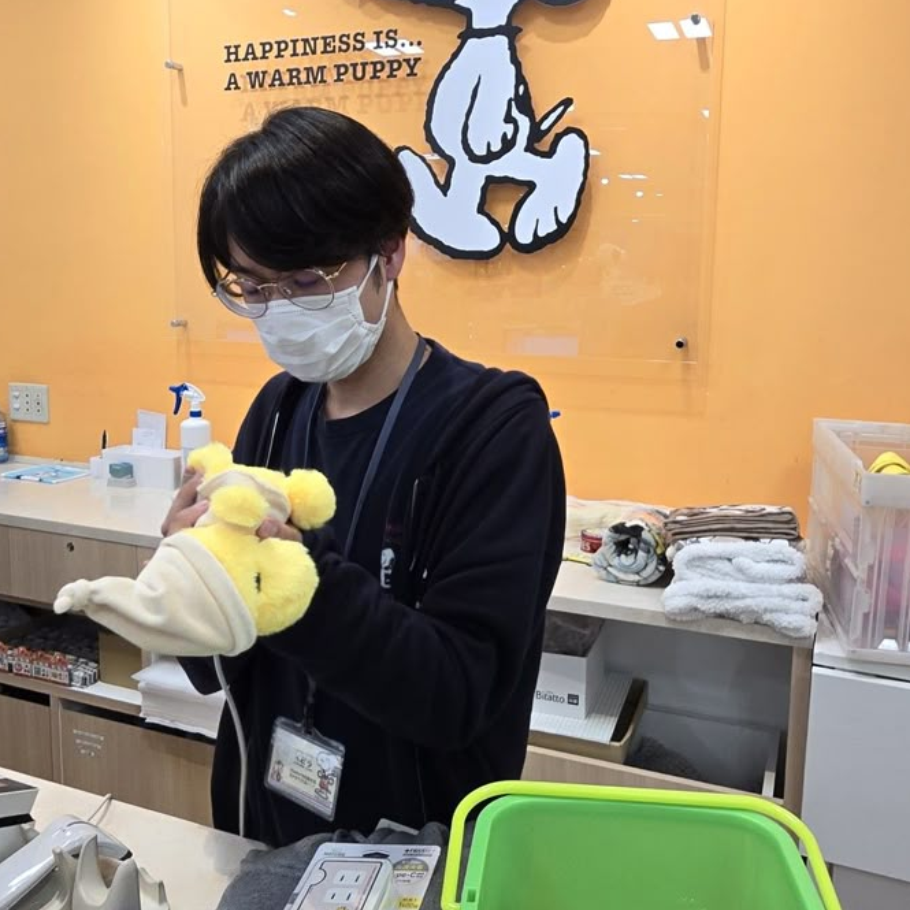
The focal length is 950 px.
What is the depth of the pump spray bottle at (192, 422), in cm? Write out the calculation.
Edges: (171, 385), (186, 461)
True size: about 19.1 cm
Size in pixels = sqrt((186 - 171)^2 + (461 - 385)^2) = 77 px
Depth = focal length * true size / size in pixels = 950 * 19.1 / 77 = 235.6 cm
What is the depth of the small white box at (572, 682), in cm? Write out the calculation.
Edges: (599, 633), (534, 715)
True size: about 19.7 cm
Size in pixels = sqrt((599 - 534)^2 + (715 - 633)^2) = 105 px
Depth = focal length * true size / size in pixels = 950 * 19.7 / 105 = 178.2 cm
